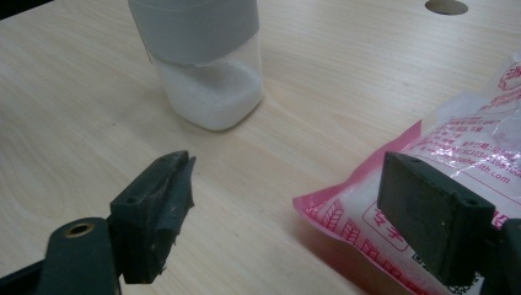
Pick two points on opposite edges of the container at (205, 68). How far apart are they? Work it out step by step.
Actual size ≈ 8.3 cm
Edge pixels: (154, 65), (261, 65)
Apparent size = 261 - 154 = 107 px
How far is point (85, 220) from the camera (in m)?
0.066
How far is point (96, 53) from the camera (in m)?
0.333
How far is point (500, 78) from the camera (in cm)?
15.7
